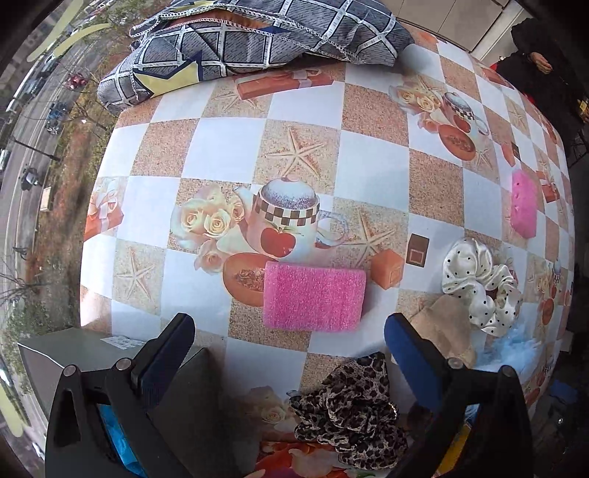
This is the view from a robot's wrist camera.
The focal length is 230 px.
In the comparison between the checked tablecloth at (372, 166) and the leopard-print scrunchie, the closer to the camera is the leopard-print scrunchie.
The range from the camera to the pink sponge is 14.7 cm.
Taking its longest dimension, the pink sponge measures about 6.7 cm.
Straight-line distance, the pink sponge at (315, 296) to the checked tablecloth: 11.6 cm.
